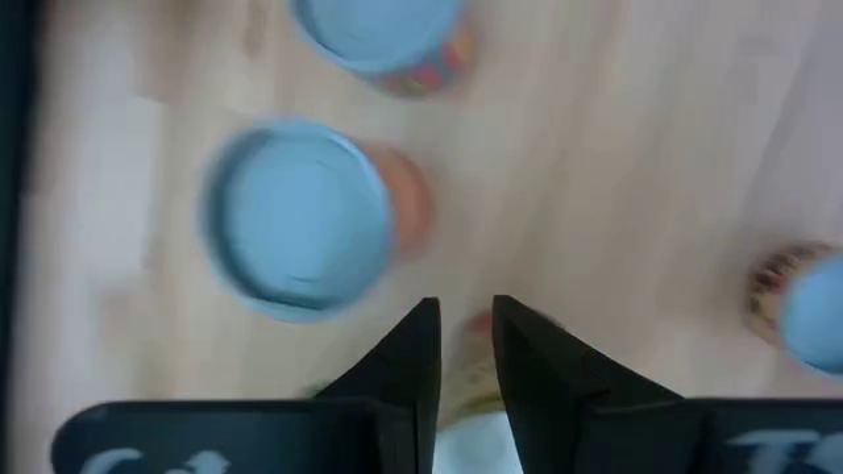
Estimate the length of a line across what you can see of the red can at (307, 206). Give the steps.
Real size ≈ 6.4 cm
Edge pixels: (246, 130), (372, 286)
Size in pixels = √((372 − 246)² + (286 − 130)²) = 201 px
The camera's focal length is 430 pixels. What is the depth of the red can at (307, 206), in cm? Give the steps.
Depth = focal length × real size / size in pixels = 430 × 6.4 / 201 = 13.7 cm
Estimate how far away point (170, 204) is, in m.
0.281
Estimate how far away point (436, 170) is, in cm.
22.8
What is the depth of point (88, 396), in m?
0.313
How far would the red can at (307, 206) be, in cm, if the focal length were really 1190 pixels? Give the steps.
Depth = focal length × real size / size in pixels = 1190 × 6.4 / 201 = 37.9 cm
